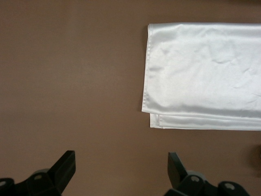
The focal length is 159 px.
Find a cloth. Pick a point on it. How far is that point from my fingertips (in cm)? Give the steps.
Where the fingertips would meet: pixel (121, 159), depth ≈ 16.4 cm
Cloth: pixel (204, 73), depth ≈ 54.2 cm
Ahead = object depth - fingertip depth = 54.2 - 16.4 = 37.8 cm
Right of the fingertips ≈ 26.0 cm
Down from the fingertips ≈ -15.0 cm
Distance = √(ahead² + right² + down²) = √(37.8² + 26.0² + (-15.0)²) = 48.3 cm
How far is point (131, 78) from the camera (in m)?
0.56
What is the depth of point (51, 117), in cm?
59.1
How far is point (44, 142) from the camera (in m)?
0.60
